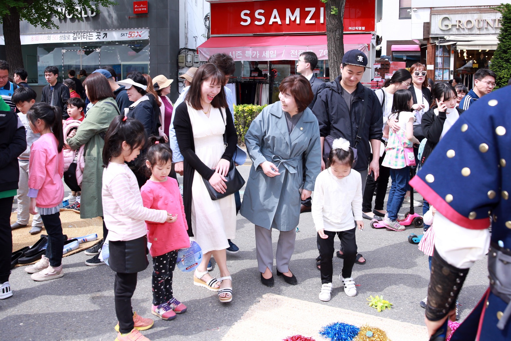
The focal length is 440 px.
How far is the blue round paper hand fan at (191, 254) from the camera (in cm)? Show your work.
Edges: (191, 240), (191, 271)
Physical size across the line of sight ≈ 23.9 cm
Size in pixels = 271 - 240 = 31 px
Depth = focal length × physical size / size in pixels = 440 × 23.9 / 31 = 339.2 cm
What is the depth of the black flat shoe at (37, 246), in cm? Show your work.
Edges: (46, 234), (27, 256)
Physical size across the line of sight ≈ 29.4 cm
Size in pixels = √((46 - 27)² + (256 - 234)²) = 29 px
Depth = focal length × physical size / size in pixels = 440 × 29.4 / 29 = 446.1 cm
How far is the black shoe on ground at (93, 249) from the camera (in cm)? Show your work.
Edges: (84, 253), (104, 240)
Physical size across the line of sight ≈ 24.2 cm
Size in pixels = √((104 - 84)² + (253 - 240)²) = 24 px
Depth = focal length × physical size / size in pixels = 440 × 24.2 / 24 = 443.7 cm
